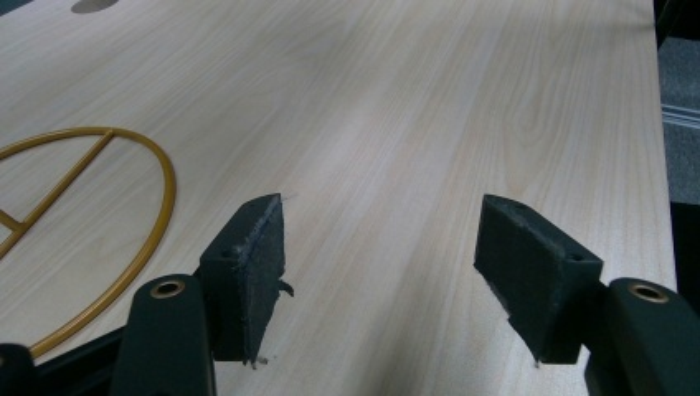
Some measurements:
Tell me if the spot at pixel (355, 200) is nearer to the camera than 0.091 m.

no

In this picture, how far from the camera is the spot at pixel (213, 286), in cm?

7.0 cm

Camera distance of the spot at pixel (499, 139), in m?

0.209 m

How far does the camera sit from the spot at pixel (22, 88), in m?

0.280 m

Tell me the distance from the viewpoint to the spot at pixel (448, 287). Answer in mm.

154 mm

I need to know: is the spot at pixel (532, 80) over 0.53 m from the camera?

no

